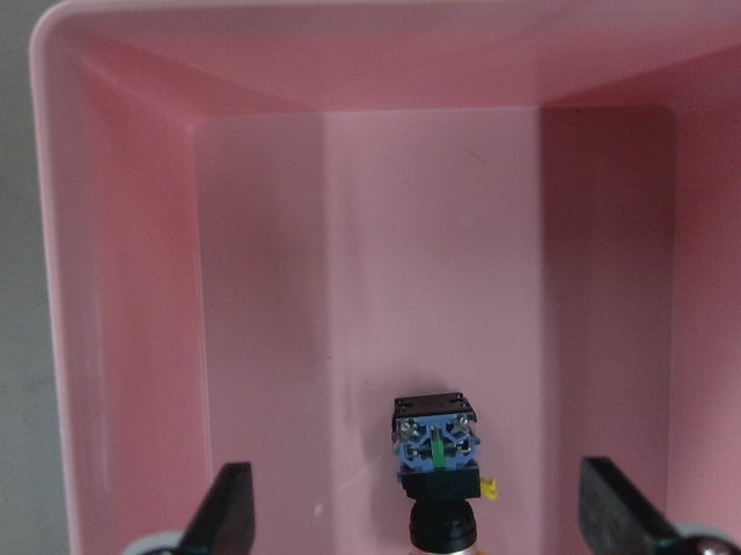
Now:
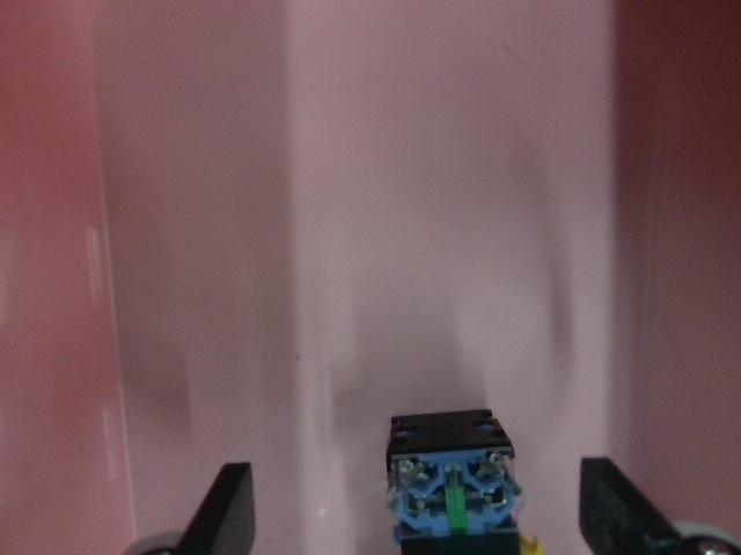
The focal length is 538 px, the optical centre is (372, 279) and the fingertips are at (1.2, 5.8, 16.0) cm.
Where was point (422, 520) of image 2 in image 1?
[416, 462]
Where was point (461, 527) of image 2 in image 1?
[441, 466]
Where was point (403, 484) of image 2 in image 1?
[403, 438]
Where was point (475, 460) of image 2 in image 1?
[450, 422]
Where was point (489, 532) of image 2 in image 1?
[459, 469]
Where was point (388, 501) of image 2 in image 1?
[393, 449]
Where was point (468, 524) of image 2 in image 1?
[446, 464]
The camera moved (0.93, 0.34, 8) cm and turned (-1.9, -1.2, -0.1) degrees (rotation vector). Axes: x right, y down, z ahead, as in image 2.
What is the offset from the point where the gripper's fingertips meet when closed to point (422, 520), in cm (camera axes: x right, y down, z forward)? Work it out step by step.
Same point in image 1: (416, 462)
Lens distortion: small
With the camera's turn undone = (416, 462) rotated by (1.9, 1.2, 0.1) degrees = (427, 443)
Disparity in y = 443 − 520 = -77 px
Pixels from centre = 443 − 279 = 164 px
Depth = (focal length × move down − pixels from centre × move ahead) ÷ disparity = (538 × 0.34 − 164 × 8) ÷ (-77) = (182.92 − 1312) ÷ (-77) = -1129.08 ÷ (-77) = 14.7 cm
Right of the camera = (x − centre x) × depth ÷ focal length = (422 − 372) × 14.7 ÷ 538 = 1.4 cm
Down from the camera = (y − centre y) × depth ÷ focal length = (520 − 279) × 14.7 ÷ 538 = 6.6 cm
From the fingertips = (right, down, depth) − fingertips = (1.4, 6.6, 14.7) − (1.2, 5.8, 16.0) = (0.2, 0.8, -1.3) cm
Would closing now pinch that exact spot? yes
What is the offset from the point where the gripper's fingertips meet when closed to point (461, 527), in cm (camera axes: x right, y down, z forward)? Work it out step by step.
Same point in image 1: (441, 466)
Lens distortion: small
With the camera's turn undone = (441, 466) rotated by (1.9, 1.2, 0.1) degrees = (451, 447)
Disparity in y = 447 − 527 = -80 px
Pixels from centre = 447 − 279 = 168 px
Depth = (focal length × move down − pixels from centre × move ahead) ÷ disparity = (538 × 0.34 − 168 × 8) ÷ (-80) = (182.92 − 1344) ÷ (-80) = -1161.08 ÷ (-80) = 14.5 cm
Right of the camera = (x − centre x) × depth ÷ focal length = (461 − 372) × 14.5 ÷ 538 = 2.4 cm
Down from the camera = (y − centre y) × depth ÷ focal length = (527 − 279) × 14.5 ÷ 538 = 6.7 cm
From the fingertips = (right, down, depth) − fingertips = (2.4, 6.7, 14.5) − (1.2, 5.8, 16.0) = (1.2, 0.9, -1.5) cm
Would closing now pinch that exact spot? yes
